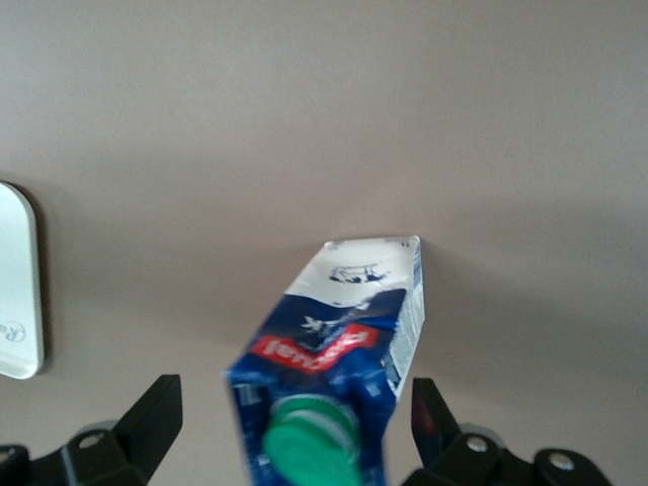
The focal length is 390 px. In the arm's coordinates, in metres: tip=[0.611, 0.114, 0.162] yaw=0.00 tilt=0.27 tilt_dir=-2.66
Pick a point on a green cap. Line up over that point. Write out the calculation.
Green cap: pixel (309, 447)
Spot straight below the gripper: (300, 387)
Offset right in the picture ≈ 0.015 m
Offset up in the picture ≈ 0.007 m, ignoring height (the point only appears below the landing spot because of the viewpoint)
Picture right, in the arm's axes = (cos(yaw), sin(yaw)) = (cos(0.00), sin(0.00)) = (1.000, 0.000)
Picture up, in the arm's axes = (-sin(yaw), cos(yaw)) = (0.000, 1.000)
Move = offset right * picture right + offset up * picture up = 0.015 * (1.000, 0.000) + 0.007 * (0.000, 1.000) = (0.015, 0.007) m
New position = tip + move = (0.611, 0.114) + (0.015, 0.007) = (0.626, 0.121) m
Length of the move = sqrt(0.015^2 + 0.007^2) = 0.017 m
Already lined up (within 0.02 m)? 0.017 < 0.02, so yes
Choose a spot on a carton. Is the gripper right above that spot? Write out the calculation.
Carton: pixel (344, 323)
Spot straight below the gripper: (300, 387)
Offset right in the picture ≈ 0.015 m
Offset up in the picture ≈ 0.021 m
Picture right, in the arm's axes = (cos(yaw), sin(yaw)) = (cos(0.00), sin(0.00)) = (1.000, 0.000)
Picture up, in the arm's axes = (-sin(yaw), cos(yaw)) = (0.000, 1.000)
Move = offset right * picture right + offset up * picture up = 0.015 * (1.000, 0.000) + 0.021 * (0.000, 1.000) = (0.015, 0.021) m
New position = tip + move = (0.611, 0.114) + (0.015, 0.021) = (0.626, 0.135) m
Length of the move = sqrt(0.015^2 + 0.021^2) = 0.026 m
Lined up (within 0.02 m)? 0.026 >= 0.02, so no
